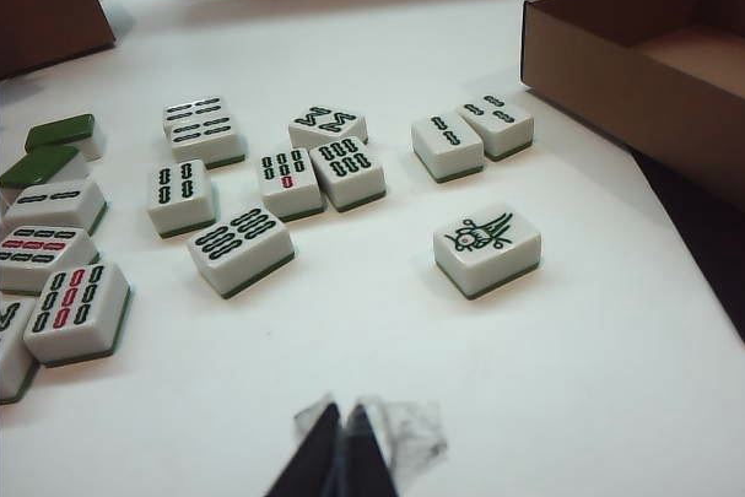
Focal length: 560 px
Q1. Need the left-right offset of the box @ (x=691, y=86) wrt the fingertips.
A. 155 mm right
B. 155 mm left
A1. A

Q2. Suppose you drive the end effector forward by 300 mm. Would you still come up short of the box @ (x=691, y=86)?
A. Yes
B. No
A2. B

